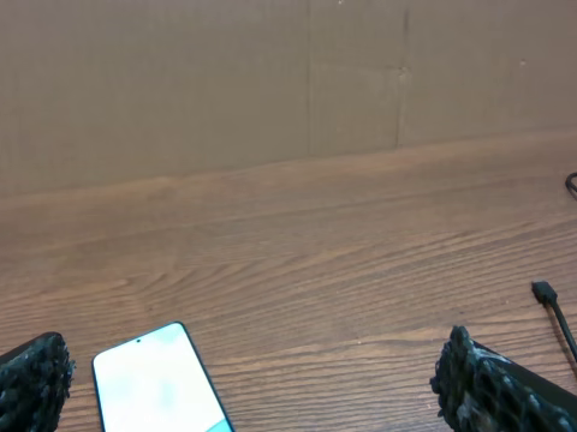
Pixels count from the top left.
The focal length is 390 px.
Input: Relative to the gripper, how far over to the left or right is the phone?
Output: Left 7.1 cm
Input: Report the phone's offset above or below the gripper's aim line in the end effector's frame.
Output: Down 15.5 cm
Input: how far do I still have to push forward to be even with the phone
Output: About 11.5 cm
